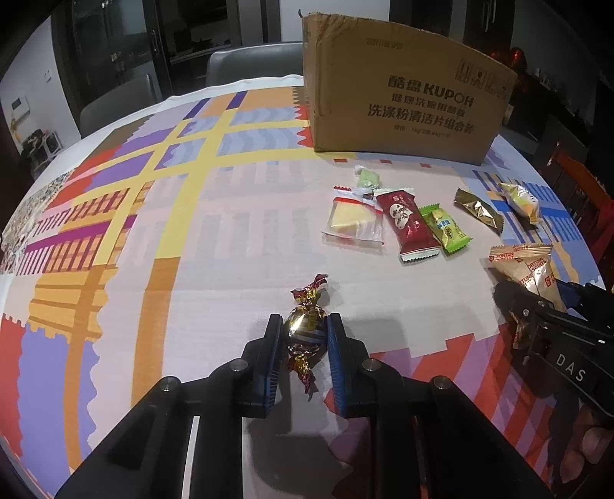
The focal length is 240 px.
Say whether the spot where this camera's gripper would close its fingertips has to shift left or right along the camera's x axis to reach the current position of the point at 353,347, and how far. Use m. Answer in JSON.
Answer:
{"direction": "right", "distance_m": 0.020}

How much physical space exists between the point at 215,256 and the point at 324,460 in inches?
5.78

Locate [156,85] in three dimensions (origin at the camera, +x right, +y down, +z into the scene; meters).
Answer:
(-0.963, -1.147, 0.989)

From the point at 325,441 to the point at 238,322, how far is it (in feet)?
0.276

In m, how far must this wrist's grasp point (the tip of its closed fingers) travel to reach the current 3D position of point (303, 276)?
0.031

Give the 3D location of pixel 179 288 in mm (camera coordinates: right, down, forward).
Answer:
(-85, 19, 146)

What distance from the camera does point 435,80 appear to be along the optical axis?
5.84 inches

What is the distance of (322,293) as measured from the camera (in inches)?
5.61

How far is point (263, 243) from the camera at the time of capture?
0.542ft

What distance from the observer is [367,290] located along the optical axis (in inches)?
5.64

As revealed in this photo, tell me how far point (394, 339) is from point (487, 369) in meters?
0.074

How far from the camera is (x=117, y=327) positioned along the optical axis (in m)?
0.127

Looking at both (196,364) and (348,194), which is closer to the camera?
(196,364)

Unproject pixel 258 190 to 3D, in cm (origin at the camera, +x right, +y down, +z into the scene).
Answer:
(-4.1, -6.2, 19.9)

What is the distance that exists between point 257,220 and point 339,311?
0.306 feet

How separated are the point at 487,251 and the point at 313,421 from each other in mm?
186

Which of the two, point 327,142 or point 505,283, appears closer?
point 505,283

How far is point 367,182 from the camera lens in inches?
7.39

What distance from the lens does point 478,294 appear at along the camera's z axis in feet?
0.451

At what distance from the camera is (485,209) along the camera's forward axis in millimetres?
173

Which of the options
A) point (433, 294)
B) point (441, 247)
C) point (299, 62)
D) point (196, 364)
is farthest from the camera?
point (299, 62)

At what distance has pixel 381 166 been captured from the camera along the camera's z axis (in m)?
0.219

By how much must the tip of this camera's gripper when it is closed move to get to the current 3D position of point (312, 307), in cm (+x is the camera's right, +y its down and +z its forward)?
(0.5, -1.1, -1.3)

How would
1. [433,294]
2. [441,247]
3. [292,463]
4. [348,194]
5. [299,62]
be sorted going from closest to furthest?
[292,463] < [433,294] < [441,247] < [348,194] < [299,62]

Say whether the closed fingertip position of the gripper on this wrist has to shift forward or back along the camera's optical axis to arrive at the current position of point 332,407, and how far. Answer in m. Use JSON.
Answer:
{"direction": "back", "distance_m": 0.025}

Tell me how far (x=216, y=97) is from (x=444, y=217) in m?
0.510

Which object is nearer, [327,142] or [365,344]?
[365,344]
